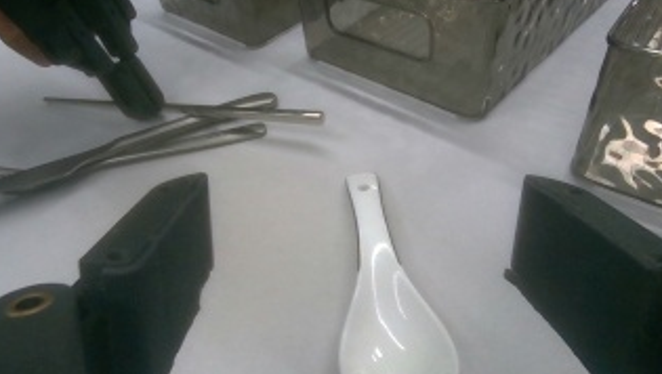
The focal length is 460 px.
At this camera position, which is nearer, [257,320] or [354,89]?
[257,320]

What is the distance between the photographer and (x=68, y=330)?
5.7cm

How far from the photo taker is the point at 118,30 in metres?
0.277

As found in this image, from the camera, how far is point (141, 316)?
0.223 ft

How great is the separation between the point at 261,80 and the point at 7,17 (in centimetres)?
15.9

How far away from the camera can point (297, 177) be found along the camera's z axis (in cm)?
26.3

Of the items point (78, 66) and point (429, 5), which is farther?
point (78, 66)

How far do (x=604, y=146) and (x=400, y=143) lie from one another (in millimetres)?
104

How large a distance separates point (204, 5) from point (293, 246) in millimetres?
255

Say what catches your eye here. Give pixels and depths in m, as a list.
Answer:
- white ceramic spoon [391,328]: 0.191 m

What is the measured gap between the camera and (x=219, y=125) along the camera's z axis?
1.000 ft

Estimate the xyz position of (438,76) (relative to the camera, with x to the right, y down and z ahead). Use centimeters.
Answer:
(6.4, -6.6, 27.3)

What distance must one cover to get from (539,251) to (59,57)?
0.274 m

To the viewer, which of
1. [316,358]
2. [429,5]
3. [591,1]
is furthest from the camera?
[591,1]

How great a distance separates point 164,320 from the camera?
0.076 metres

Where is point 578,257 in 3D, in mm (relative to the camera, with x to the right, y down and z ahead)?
(43, 12, 80)

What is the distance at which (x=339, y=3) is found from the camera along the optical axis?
29.3cm

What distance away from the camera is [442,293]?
20.3 centimetres
